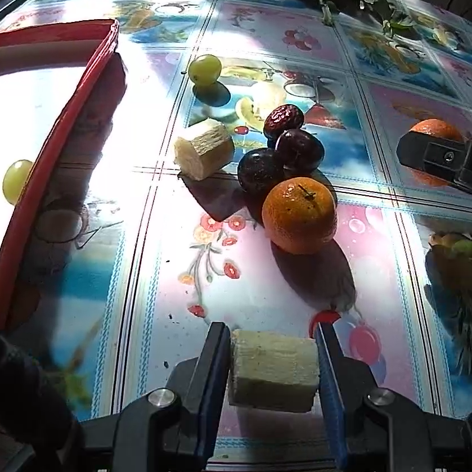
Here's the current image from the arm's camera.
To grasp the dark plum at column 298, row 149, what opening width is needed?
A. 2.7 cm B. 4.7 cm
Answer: A
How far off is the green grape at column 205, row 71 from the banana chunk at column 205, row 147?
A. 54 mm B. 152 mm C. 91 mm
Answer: C
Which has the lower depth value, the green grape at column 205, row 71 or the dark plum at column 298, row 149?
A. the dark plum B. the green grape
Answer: A
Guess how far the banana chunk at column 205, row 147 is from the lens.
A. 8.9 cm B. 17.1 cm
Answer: B
